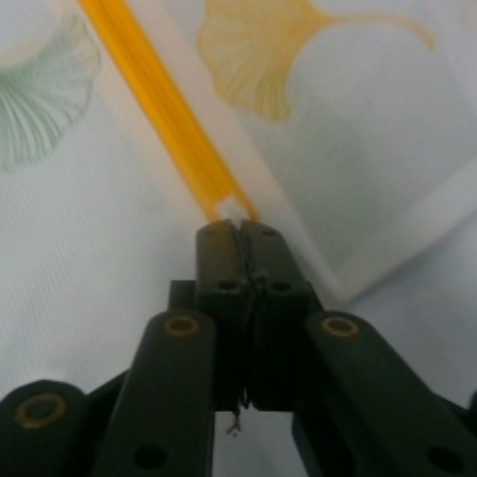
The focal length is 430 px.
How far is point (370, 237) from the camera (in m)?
0.128
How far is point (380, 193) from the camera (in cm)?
12.8
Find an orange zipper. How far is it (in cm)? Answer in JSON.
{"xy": [163, 106], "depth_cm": 13.5}
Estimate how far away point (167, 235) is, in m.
0.125
